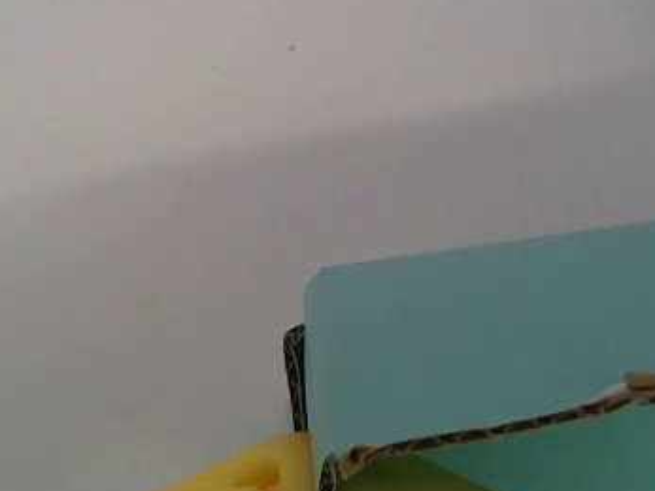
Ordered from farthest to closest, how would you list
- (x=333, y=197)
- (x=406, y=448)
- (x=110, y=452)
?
(x=333, y=197)
(x=110, y=452)
(x=406, y=448)

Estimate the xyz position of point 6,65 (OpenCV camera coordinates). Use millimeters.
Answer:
(-101, -56, 226)

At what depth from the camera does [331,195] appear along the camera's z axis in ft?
0.706

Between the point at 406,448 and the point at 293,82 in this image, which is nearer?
the point at 406,448

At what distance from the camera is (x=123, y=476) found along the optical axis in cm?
19.0

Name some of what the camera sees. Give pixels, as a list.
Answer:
- box (620,372)

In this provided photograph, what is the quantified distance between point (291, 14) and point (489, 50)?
64mm

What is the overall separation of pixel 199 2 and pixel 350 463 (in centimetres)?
19.3

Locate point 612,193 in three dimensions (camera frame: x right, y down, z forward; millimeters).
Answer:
(83, -15, 217)

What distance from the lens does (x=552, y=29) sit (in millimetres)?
234

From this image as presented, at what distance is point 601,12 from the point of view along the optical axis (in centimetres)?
23.7

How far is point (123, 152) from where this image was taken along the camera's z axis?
21.8 centimetres

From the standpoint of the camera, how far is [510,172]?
219 mm

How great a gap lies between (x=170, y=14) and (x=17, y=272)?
0.094 m

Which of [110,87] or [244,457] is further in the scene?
[110,87]

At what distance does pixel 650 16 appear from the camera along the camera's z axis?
237mm

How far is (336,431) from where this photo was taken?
0.077 metres

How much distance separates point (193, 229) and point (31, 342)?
0.053 meters
